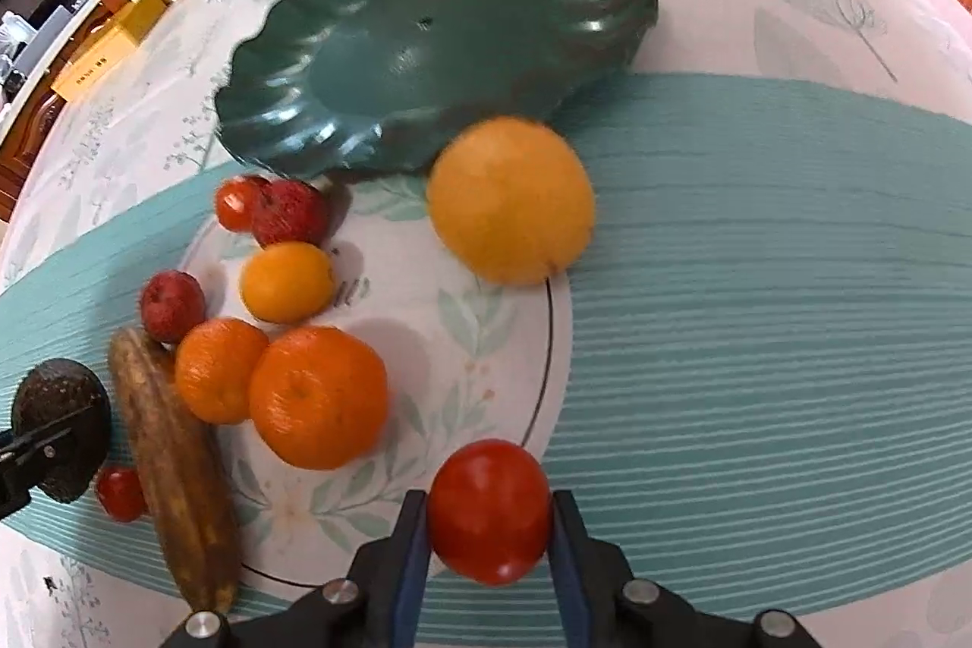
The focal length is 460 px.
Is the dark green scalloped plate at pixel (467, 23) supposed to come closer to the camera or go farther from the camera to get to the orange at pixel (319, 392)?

closer

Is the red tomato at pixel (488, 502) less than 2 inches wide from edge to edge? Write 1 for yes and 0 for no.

1

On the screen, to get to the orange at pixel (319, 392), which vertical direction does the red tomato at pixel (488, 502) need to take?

up

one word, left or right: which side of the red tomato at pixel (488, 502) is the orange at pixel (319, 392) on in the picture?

left

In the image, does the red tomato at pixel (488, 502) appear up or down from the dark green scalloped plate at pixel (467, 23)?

down

